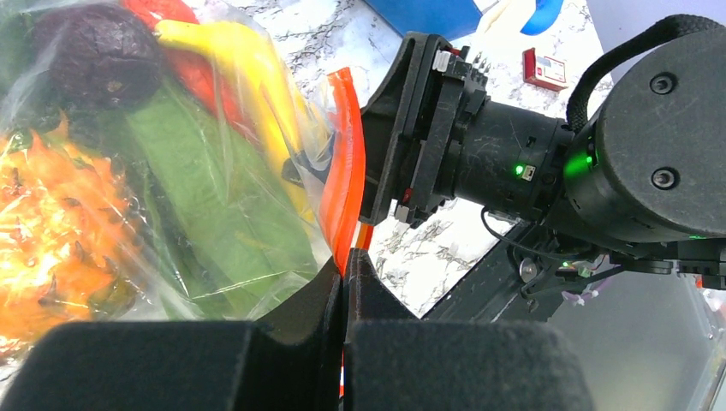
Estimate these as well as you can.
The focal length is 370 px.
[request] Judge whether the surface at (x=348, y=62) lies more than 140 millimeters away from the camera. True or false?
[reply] true
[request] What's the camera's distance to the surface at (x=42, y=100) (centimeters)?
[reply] Close to 19.3 centimeters.
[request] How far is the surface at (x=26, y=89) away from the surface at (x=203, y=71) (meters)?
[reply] 0.087 meters
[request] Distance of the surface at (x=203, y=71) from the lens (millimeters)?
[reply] Roughly 212 millimeters from the viewpoint.
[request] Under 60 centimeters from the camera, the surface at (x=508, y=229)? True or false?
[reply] true
